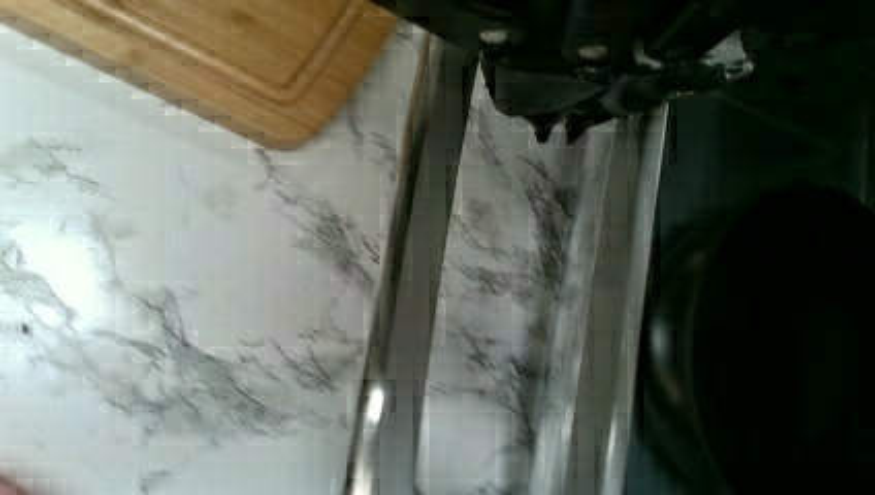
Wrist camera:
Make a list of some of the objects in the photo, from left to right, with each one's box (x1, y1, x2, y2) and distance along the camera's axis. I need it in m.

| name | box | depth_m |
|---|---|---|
| wooden cutting board | [0, 0, 394, 148] | 0.289 |
| black stove | [625, 43, 875, 495] | 0.413 |
| black pot | [640, 186, 875, 495] | 0.334 |

